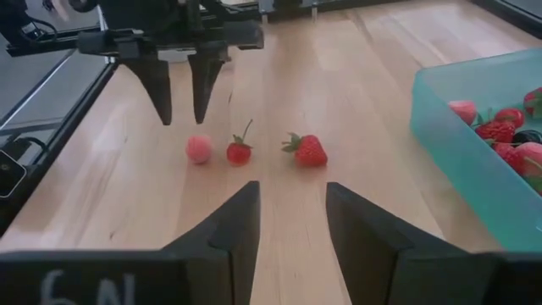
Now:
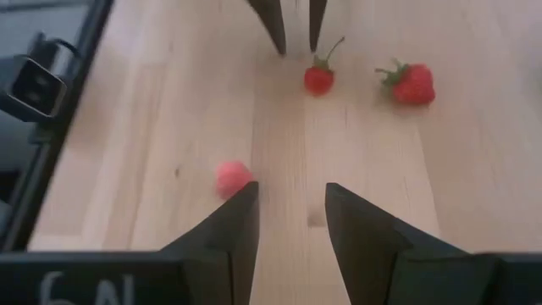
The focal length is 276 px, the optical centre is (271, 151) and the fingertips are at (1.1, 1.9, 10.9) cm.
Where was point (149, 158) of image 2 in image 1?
[89, 224]
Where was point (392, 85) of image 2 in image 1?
[292, 152]
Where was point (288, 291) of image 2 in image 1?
out of view
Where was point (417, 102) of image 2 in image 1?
[312, 163]
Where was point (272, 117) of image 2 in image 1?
[200, 186]
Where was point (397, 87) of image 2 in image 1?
[296, 152]
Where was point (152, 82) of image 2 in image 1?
[104, 165]
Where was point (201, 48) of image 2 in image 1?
[150, 139]
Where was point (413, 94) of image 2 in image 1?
[307, 157]
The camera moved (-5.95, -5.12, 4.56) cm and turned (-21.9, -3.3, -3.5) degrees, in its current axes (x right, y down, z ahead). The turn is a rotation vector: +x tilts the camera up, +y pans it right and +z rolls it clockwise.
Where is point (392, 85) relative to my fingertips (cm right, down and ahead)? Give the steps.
Match in image 1: (292, 152)
Lens distortion: small
Without the rotation = (292, 152) rotated by (21.9, 3.3, 3.5) degrees = (314, 43)
Shift in x = 314 - 392 = -78 px
Pixels from centre = 314 - 271 = 43 px
Depth = (focal length * move right - pixels from centre * move ahead) / shift = (276 * (-5.95) - 43 * 4.56) / (-78) = (-1642.2 - 196.08) / (-78) = -1838.28 / (-78) = 23.6 cm
Right of the camera ~ 10.5 cm
Down from the camera ~ -5.7 cm
Offset = (right, down, depth) - fingertips = (10.5, -5.7, 23.6) - (1.1, 1.9, 10.9) = (9.4, -7.6, 12.7) cm
Between the fingers? no
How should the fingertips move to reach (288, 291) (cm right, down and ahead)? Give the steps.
Match in image 1: out of view, so can't triangulate
Estimated depth ~ 18.9 cm
Right of the camera = (x - centre x) * depth / focal length = (288 - 271) * 18.9 / 276 = 1.2 cm
Down from the camera = (y - centre y) * depth / focal length = (291 - 151) * 18.9 / 276 = 9.6 cm
Offset = (right, down, depth) - fingertips = (1.2, 9.6, 18.9) - (1.1, 1.9, 10.9) = (0.1, 7.7, 8.0) cm
Between the fingers? no
